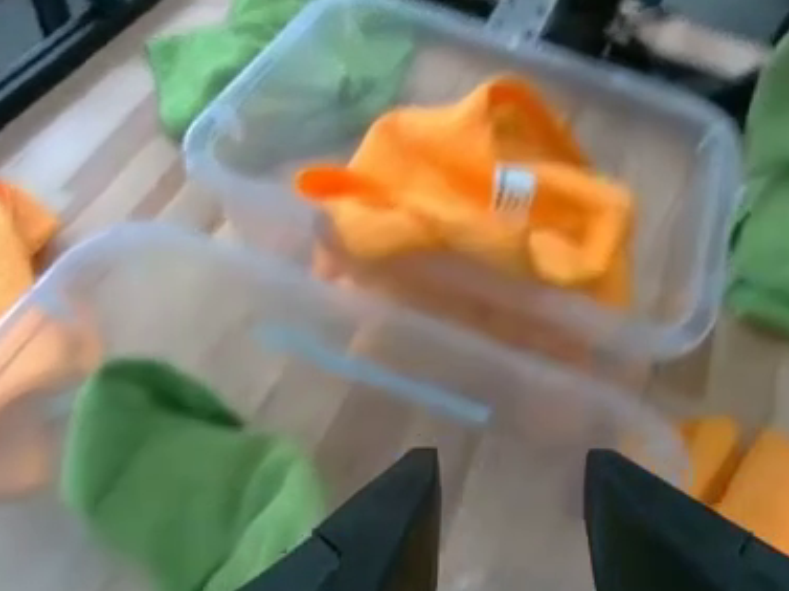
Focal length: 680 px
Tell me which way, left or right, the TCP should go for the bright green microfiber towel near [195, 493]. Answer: Left.
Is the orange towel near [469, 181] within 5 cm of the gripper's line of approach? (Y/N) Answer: Y.
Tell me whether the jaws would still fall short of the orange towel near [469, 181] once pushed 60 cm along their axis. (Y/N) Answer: N.
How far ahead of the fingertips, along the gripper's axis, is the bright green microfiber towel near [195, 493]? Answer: 0.160 m.
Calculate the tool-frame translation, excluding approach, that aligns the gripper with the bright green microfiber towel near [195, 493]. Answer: 0.125 m to the left / 0.097 m down.
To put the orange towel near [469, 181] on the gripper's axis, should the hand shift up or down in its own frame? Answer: Up.
